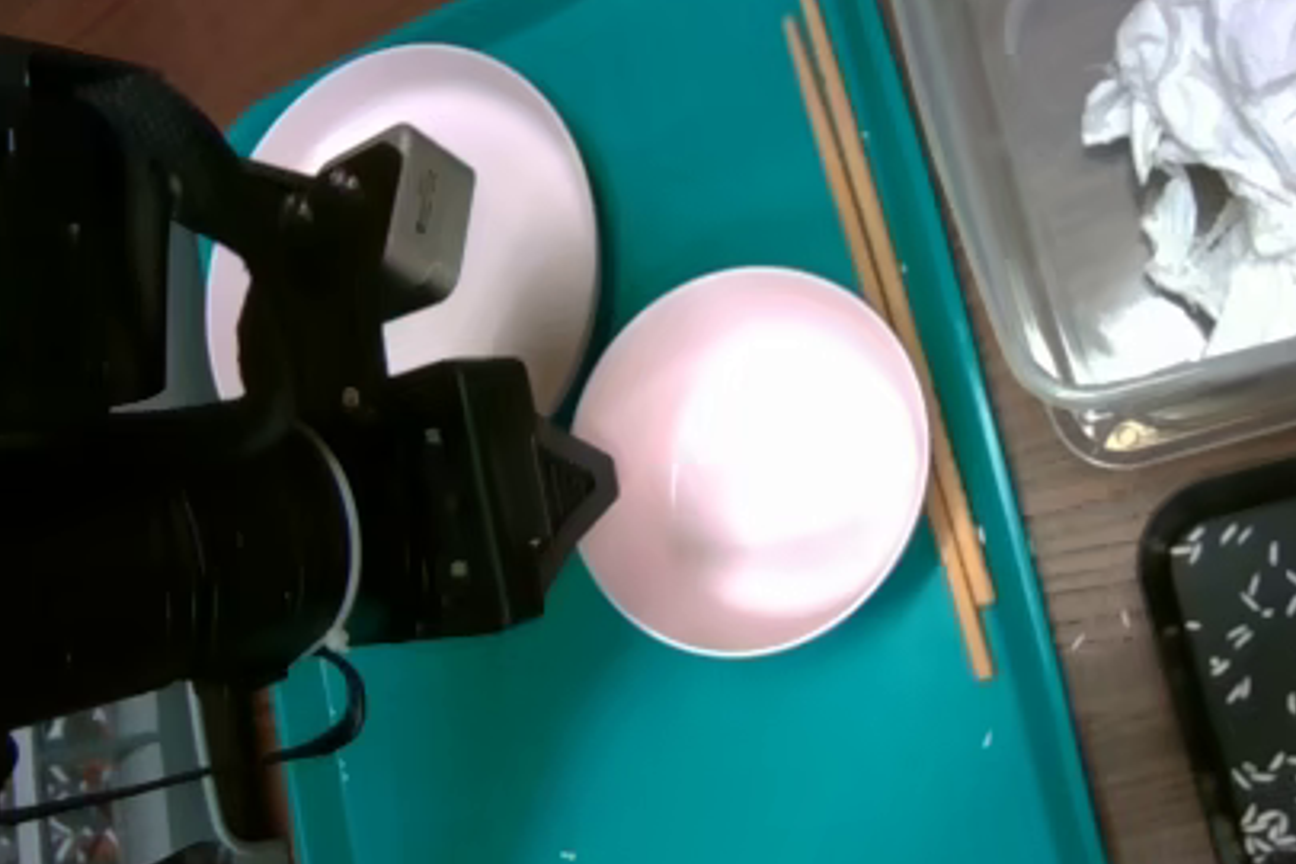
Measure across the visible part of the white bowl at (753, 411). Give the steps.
Physical span ~ 12.9 cm
Edge pixels: (750, 270), (750, 654)
Span in the image = 654 - 270 = 384 px
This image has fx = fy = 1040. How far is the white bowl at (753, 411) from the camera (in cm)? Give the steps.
Depth = focal length * physical span / span in the image = 1040 * 12.9 / 384 = 34.9 cm
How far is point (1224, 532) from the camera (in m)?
0.315
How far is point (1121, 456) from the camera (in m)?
0.327
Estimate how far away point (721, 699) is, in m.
0.369
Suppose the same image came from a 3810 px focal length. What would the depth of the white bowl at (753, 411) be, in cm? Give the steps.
Depth = focal length * physical span / span in the image = 3810 * 12.9 / 384 = 128.0 cm
